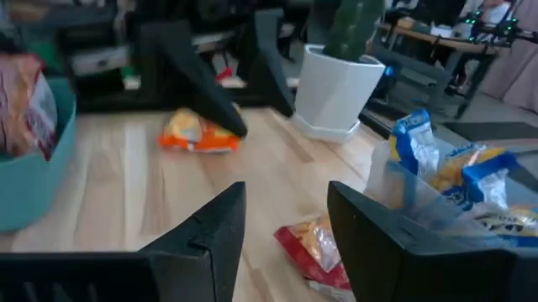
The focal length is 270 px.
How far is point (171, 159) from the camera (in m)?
0.370
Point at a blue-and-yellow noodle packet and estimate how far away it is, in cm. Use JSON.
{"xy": [412, 139], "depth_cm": 31.0}
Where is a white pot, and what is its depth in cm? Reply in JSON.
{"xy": [339, 80], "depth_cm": 41.9}
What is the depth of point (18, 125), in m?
0.281
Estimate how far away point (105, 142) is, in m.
0.382
